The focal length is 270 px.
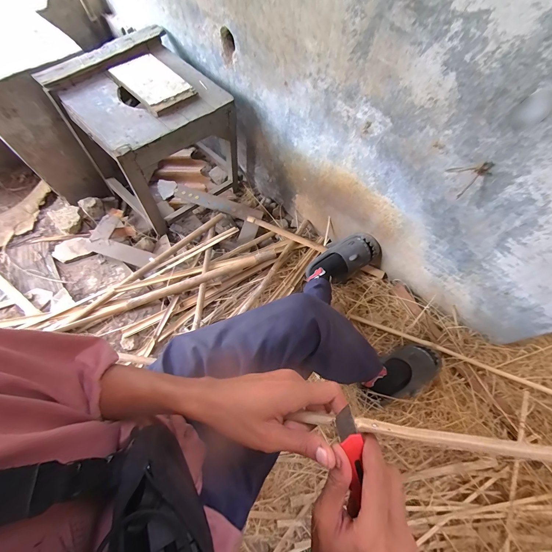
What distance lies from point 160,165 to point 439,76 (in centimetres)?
110.2

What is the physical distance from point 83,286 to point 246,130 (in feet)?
2.82

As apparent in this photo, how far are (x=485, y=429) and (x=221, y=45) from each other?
140.7 cm

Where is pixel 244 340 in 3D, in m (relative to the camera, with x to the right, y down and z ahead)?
(-0.060, 0.125, 0.517)

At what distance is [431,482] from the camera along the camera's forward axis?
2.469 feet

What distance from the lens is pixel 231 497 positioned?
1.627ft

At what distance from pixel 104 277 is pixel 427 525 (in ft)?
4.20

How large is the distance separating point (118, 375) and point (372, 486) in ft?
1.11

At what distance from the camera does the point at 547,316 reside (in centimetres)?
70.1

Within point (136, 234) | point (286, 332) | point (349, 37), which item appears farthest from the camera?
point (136, 234)

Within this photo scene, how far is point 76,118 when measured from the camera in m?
0.82

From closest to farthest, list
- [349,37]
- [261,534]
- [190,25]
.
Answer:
[349,37] → [261,534] → [190,25]

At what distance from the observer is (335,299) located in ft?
3.29

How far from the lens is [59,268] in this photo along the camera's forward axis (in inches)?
39.93

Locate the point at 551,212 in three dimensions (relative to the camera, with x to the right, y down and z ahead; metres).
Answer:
(0.566, -0.131, 0.548)

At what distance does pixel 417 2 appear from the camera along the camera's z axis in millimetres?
474

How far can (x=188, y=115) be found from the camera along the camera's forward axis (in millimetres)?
825

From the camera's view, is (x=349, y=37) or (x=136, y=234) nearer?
(x=349, y=37)

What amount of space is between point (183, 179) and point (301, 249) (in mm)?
664

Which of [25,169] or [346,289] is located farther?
[25,169]

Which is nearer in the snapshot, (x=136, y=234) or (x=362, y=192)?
(x=362, y=192)

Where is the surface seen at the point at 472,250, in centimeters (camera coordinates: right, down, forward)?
(53.6, -6.9, 72.6)

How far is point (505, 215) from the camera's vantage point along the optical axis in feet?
2.01
